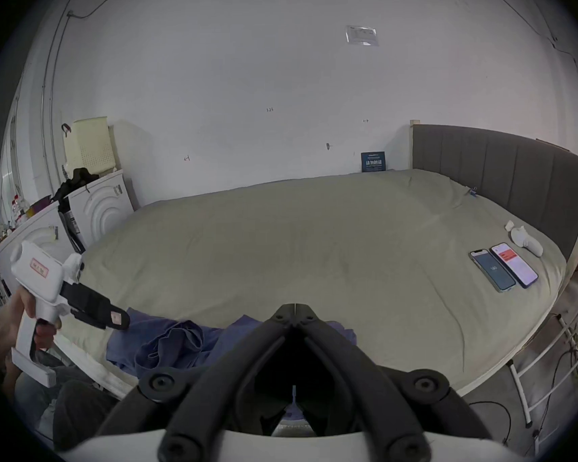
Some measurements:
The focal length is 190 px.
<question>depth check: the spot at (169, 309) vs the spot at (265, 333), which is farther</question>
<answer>the spot at (169, 309)</answer>
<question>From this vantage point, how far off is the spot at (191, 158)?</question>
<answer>1182 mm</answer>
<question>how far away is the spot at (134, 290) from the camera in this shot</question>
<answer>400 mm</answer>
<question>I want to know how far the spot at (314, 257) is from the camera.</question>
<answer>449 mm</answer>
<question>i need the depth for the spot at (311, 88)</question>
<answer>965 mm</answer>
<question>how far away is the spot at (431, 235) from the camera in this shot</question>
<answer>427 mm</answer>
